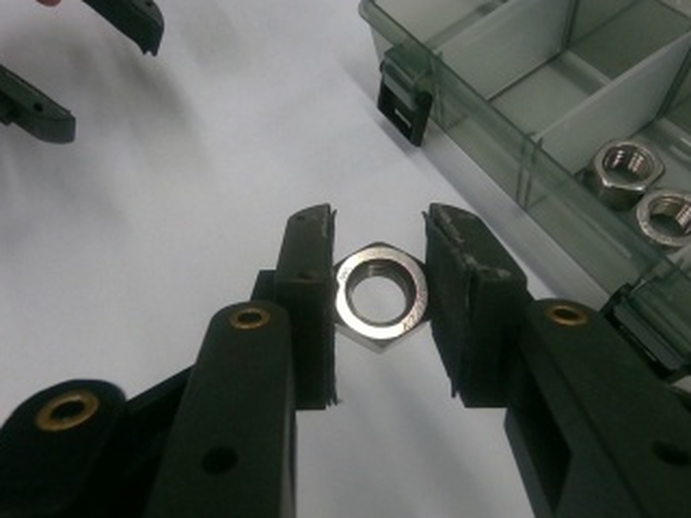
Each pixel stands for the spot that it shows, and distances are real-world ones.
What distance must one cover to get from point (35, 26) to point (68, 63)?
5.8 centimetres

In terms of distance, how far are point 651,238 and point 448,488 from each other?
101 millimetres

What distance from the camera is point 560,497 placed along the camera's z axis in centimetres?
6.2

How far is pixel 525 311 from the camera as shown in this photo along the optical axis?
74 mm

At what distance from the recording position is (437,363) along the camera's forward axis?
15.8cm

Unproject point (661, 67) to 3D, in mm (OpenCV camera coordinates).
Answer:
(98, -59, 144)

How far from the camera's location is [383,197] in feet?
0.62

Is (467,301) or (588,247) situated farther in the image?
(588,247)

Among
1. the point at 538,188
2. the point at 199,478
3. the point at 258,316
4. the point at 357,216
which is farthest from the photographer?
the point at 357,216

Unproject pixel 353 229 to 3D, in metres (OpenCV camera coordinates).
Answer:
(0.003, -0.012, 0.186)

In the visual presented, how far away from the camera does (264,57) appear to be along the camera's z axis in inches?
9.50

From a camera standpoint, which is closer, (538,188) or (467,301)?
(467,301)

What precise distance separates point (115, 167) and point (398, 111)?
0.14m

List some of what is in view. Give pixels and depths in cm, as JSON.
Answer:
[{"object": "grey compartment box", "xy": [579, 130], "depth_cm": 14.7}]

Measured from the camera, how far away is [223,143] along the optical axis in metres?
0.22

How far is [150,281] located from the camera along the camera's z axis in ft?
0.65

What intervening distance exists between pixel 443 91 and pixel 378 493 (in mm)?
135

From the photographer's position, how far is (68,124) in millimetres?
182
